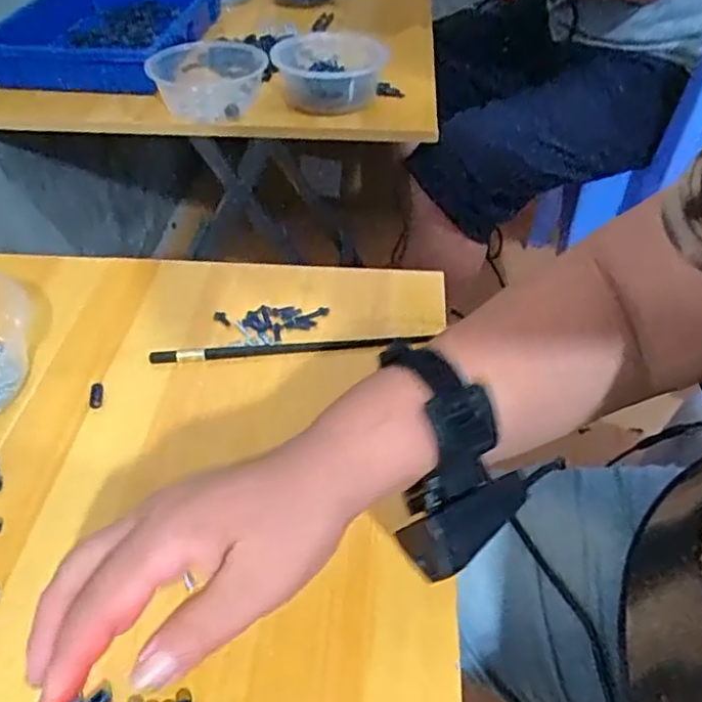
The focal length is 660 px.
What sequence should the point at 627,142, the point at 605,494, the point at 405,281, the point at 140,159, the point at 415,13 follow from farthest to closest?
the point at 140,159, the point at 415,13, the point at 627,142, the point at 405,281, the point at 605,494

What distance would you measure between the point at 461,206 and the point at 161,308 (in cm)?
47.1

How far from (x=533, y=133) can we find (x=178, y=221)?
0.749 metres

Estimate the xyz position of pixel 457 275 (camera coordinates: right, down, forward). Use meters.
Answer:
(0.144, -0.101, 0.888)

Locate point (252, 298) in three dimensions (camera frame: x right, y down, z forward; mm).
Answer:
(-81, -43, 537)

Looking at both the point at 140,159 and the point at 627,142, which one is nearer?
the point at 627,142

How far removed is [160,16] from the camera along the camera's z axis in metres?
0.986

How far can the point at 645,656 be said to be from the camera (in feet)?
0.934

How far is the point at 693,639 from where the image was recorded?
0.866ft

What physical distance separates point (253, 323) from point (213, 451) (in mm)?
122

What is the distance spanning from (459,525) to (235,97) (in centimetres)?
63.4

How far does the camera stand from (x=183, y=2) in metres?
0.995

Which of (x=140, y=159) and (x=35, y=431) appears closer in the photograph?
(x=35, y=431)

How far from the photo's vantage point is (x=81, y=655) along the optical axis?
0.780 ft

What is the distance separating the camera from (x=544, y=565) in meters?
0.432

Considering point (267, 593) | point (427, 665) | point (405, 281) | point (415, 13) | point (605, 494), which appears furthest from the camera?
point (415, 13)

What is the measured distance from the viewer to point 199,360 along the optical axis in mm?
489

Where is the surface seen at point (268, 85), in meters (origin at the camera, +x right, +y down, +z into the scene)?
(-0.101, -0.324, 0.803)

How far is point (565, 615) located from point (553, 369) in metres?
0.196

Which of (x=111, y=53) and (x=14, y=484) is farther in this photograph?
(x=111, y=53)

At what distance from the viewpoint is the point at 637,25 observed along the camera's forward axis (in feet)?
2.458

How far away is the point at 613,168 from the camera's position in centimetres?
82.6

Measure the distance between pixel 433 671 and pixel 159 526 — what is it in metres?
0.166
